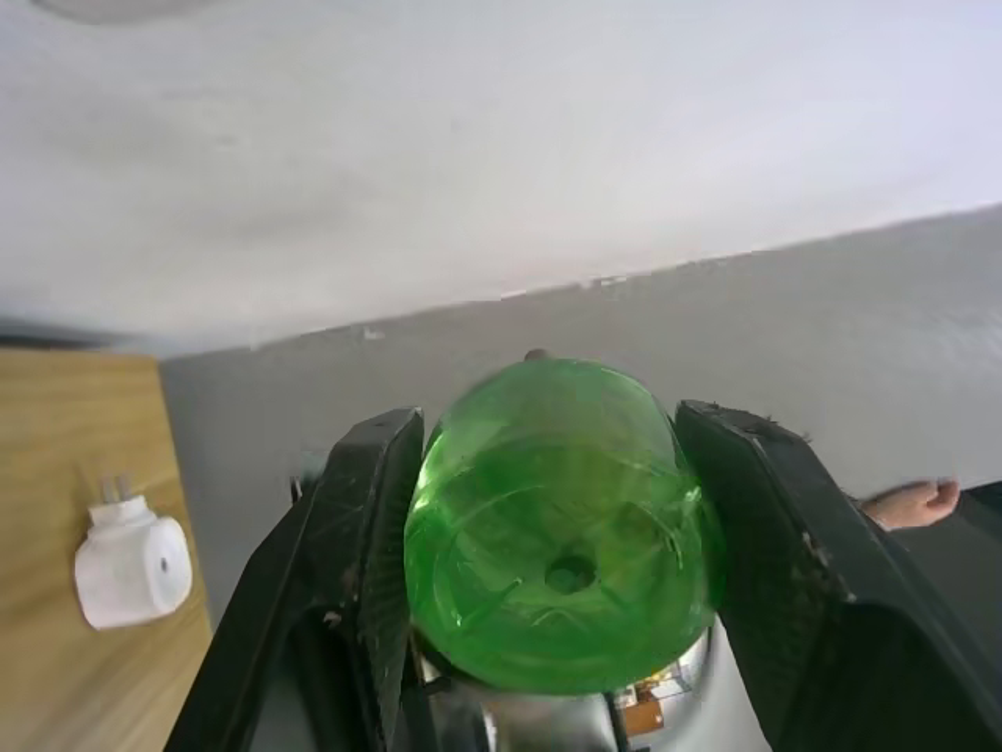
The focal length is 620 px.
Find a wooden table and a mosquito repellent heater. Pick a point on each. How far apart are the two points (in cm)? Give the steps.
Wooden table: pixel (61, 516), depth ≈ 34.2 cm
Mosquito repellent heater: pixel (132, 564), depth ≈ 34.9 cm
Offset in the image plane ≈ 4.6 cm
Depth offset = 34.9 − 34.2 = 0.7 cm
Distance = √(offset in the image plane² + depth offset²) = √(4.6² + 0.7²) = 4.7 cm
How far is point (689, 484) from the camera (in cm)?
7.5
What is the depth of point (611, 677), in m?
0.081
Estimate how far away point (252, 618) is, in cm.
5.9
